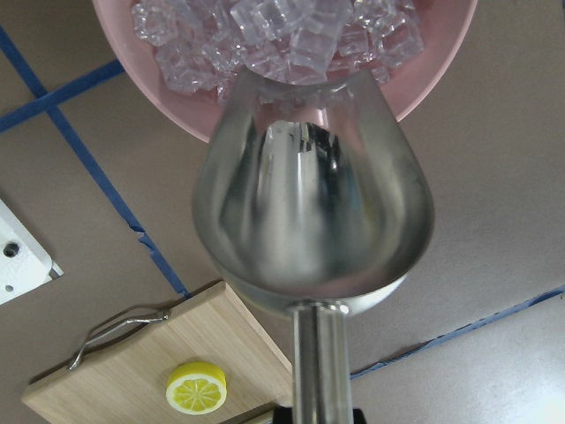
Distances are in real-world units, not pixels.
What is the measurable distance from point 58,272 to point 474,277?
40.9cm

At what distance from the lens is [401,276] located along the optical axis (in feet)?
0.314

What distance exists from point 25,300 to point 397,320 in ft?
1.214

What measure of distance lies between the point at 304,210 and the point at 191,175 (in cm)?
25.4

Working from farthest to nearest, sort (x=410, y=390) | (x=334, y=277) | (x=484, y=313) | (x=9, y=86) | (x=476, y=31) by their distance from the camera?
1. (x=410, y=390)
2. (x=484, y=313)
3. (x=476, y=31)
4. (x=9, y=86)
5. (x=334, y=277)

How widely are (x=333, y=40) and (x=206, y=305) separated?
0.838 ft

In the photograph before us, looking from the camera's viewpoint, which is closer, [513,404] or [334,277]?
[334,277]

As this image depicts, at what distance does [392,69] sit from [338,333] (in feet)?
0.704

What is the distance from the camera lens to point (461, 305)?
0.446 metres

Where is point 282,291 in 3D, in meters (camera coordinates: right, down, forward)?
(0.000, 0.018, 0.092)

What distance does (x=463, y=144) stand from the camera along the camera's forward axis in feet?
1.184

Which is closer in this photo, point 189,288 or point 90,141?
point 90,141

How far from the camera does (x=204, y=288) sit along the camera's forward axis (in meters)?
0.395

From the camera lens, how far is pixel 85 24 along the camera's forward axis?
28.4cm

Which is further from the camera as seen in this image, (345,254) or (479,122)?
(479,122)

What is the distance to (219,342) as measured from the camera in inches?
15.91

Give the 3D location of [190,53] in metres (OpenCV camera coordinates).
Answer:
(-0.057, -0.097, 0.251)

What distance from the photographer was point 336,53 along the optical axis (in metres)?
0.264

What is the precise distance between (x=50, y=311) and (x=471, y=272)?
1.375 feet

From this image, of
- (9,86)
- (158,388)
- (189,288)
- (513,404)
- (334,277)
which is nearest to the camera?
(334,277)

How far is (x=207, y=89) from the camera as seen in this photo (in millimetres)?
262

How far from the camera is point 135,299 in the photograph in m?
0.390

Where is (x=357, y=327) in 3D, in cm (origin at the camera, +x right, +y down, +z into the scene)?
(8.0, 12.6, 44.0)
